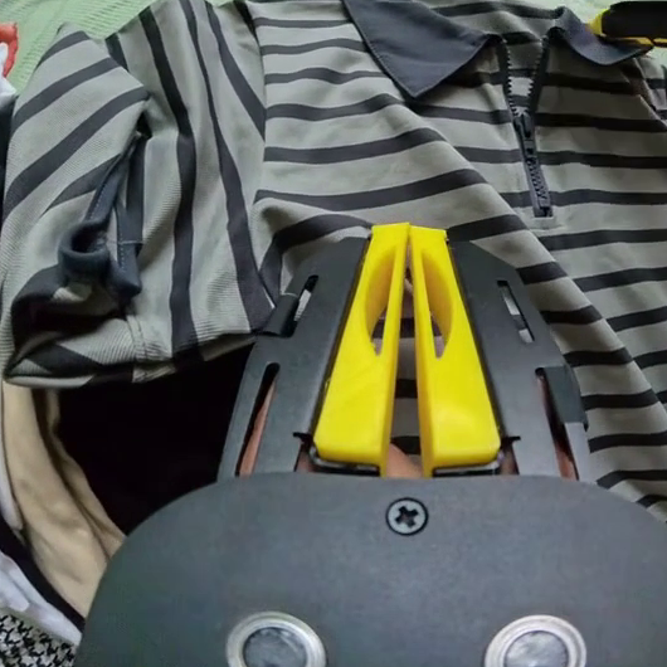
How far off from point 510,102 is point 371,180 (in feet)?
0.471

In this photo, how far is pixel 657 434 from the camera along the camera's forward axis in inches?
7.28

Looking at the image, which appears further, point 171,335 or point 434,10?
point 434,10

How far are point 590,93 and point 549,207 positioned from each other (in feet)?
0.407

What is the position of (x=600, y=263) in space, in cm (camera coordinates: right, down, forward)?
(21.0, -4.6, 22.1)

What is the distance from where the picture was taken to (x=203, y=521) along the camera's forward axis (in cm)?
5.8

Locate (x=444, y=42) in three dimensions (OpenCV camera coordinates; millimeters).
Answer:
(85, -243, 217)

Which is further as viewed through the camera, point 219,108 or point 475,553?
point 219,108

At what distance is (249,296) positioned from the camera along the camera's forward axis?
6.55 inches

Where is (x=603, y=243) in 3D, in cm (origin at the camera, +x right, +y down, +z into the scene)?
(21.6, -6.4, 22.1)

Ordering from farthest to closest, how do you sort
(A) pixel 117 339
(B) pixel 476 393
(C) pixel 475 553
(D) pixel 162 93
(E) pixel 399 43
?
(E) pixel 399 43 > (D) pixel 162 93 > (A) pixel 117 339 > (B) pixel 476 393 > (C) pixel 475 553

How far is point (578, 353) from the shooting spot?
0.672 feet

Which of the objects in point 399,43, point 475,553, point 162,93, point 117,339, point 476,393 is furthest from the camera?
point 399,43

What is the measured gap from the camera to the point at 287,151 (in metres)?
0.213

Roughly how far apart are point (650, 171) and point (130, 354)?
0.411m

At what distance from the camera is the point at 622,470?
0.676 ft

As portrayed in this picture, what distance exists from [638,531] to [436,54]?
0.319 meters

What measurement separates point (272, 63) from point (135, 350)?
0.752 feet

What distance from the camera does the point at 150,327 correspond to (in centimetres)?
14.6

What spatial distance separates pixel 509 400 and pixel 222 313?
4.99 inches

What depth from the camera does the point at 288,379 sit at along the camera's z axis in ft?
0.267

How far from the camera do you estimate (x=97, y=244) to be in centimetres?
13.2

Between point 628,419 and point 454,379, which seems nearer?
point 454,379
